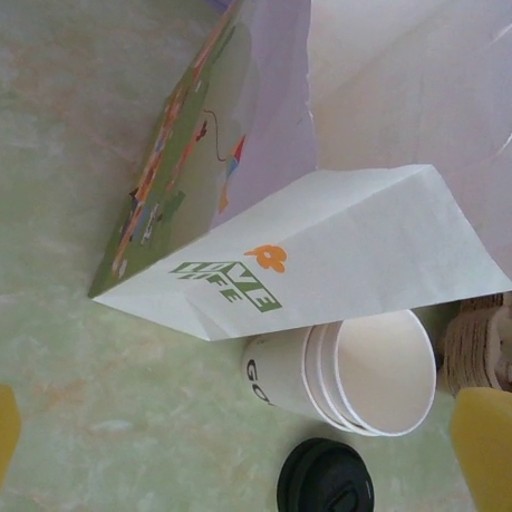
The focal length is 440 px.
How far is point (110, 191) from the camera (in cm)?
37.4
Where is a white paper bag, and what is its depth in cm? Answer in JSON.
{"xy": [340, 200], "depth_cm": 16.7}
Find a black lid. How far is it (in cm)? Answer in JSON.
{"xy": [324, 480], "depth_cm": 35.5}
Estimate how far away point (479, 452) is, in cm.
8.5
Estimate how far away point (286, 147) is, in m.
0.137
